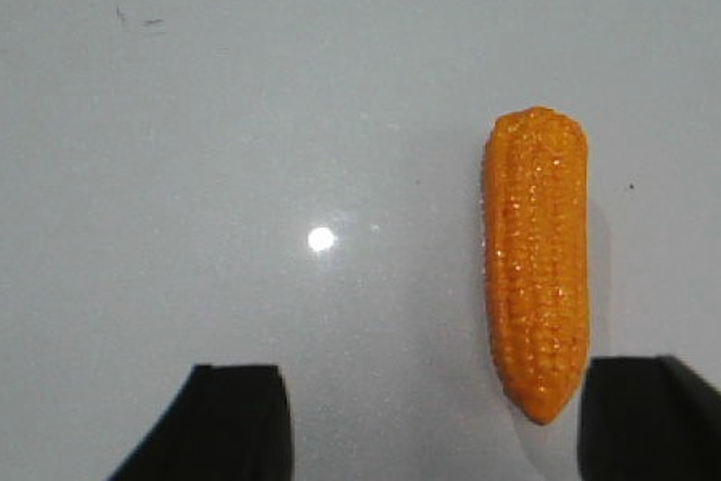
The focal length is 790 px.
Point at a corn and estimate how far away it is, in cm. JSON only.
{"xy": [537, 151], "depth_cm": 32.7}
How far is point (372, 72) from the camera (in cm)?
41.4
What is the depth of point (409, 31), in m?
0.429
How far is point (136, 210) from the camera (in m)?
0.375
